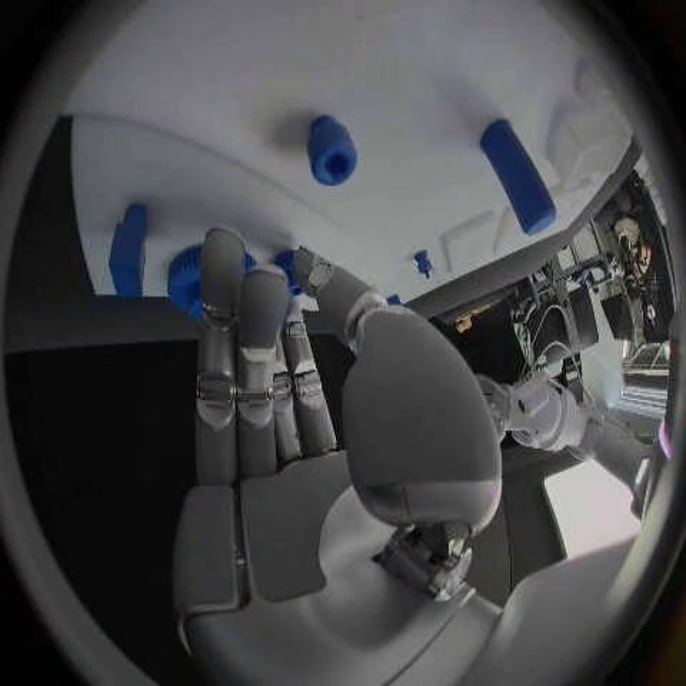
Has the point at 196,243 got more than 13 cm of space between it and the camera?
no
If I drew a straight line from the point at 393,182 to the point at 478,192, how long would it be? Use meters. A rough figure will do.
As the crow flies, the point at 393,182 to the point at 478,192 is 0.07 m.
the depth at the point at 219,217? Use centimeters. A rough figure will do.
Looking through the camera, the point at 219,217 is about 8 cm away.
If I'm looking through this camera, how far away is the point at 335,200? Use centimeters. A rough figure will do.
From where the picture was taken, the point at 335,200 is about 9 cm away.
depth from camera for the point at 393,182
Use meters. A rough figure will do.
Relative to the camera, the point at 393,182 sits at a depth of 0.08 m.
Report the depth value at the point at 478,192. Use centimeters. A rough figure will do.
From the lens, the point at 478,192 is about 9 cm away.
